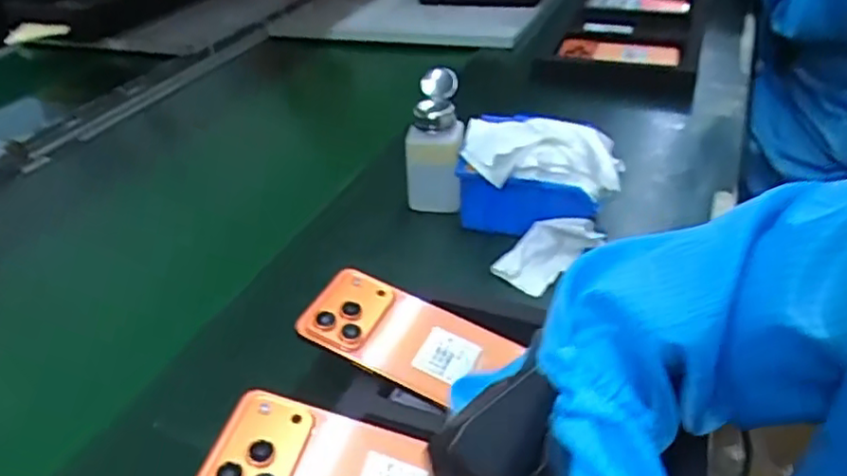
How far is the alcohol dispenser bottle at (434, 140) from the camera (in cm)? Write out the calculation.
Opposite edges: (440, 67), (430, 213)
Actual size ~ 14.3 cm
Size in pixels = sqrt((440 - 430)**2 + (213 - 67)**2) = 146 px
Focal length ~ 660 px
Depth = focal length * actual size / size in pixels = 660 * 14.3 / 146 = 64.6 cm
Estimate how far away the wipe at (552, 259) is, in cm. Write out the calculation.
Opposite edges: (510, 284), (588, 219)
Actual size ~ 9.0 cm
Size in pixels = sqrt((588 - 510)**2 + (284 - 219)**2) = 102 px
Depth = focal length * actual size / size in pixels = 660 * 9.0 / 102 = 58.2 cm
